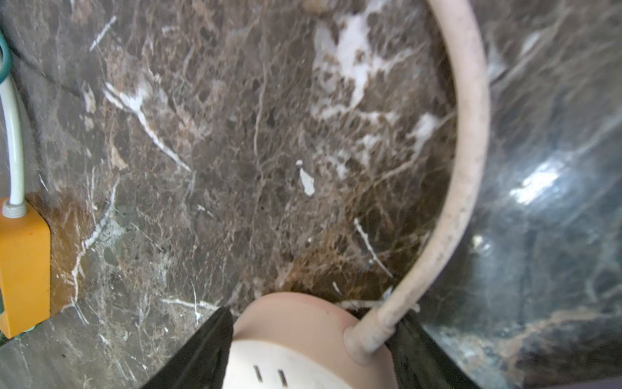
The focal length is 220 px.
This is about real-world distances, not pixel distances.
[INFO] dist the spot at (81,46) to the spot at (297,176): 14.5 cm
[INFO] closer one (the spot at (177,338), the spot at (449,41)): The spot at (449,41)
[INFO] depth margin the spot at (81,46) over the spot at (558,208): 5.7 cm
[INFO] the spot at (441,146) range from camera: 7.3 cm
[INFO] viewer distance to the spot at (117,195): 14.7 cm
[INFO] the spot at (297,176) camera depth: 9.5 cm
